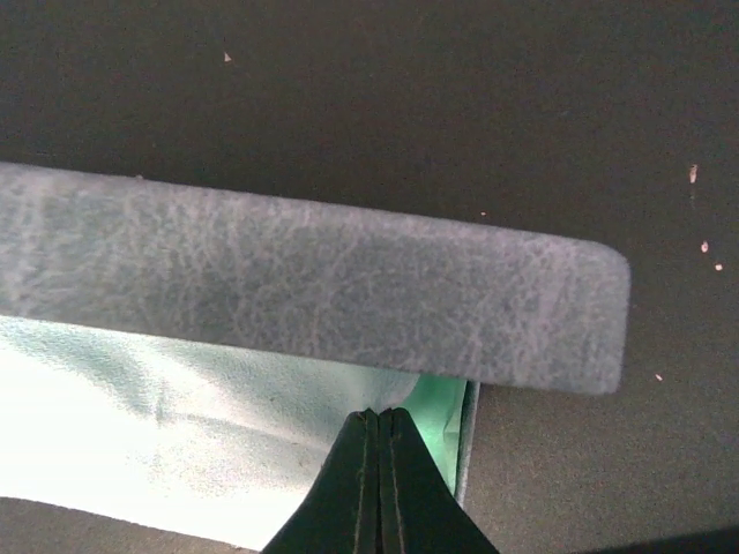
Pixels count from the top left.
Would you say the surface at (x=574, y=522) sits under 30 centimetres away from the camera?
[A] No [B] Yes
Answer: B
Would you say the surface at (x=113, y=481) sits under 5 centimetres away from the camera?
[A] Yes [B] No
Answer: B
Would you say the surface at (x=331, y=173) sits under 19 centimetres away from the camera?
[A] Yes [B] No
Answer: A
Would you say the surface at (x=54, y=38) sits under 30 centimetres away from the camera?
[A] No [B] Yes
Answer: B
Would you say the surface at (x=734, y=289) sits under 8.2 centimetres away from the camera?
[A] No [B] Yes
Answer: A
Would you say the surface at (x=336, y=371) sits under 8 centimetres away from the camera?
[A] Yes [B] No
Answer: B
